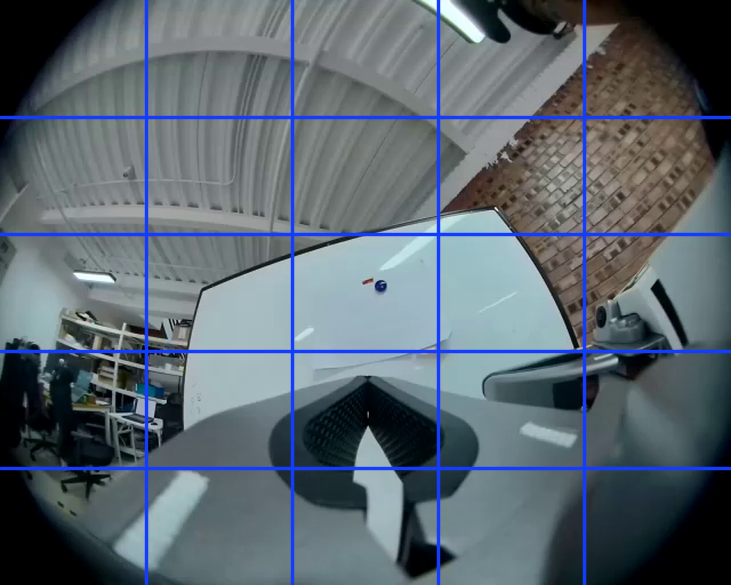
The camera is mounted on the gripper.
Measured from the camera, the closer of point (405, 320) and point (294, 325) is point (405, 320).
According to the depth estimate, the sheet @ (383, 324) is 369 mm from the camera.
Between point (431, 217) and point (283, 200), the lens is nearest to point (431, 217).
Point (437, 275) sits 388 mm from the camera.
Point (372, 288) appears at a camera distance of 412 mm.
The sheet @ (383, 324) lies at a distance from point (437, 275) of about 174 mm.
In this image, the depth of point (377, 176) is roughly 1550 mm.
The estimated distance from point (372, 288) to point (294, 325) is 225 mm.
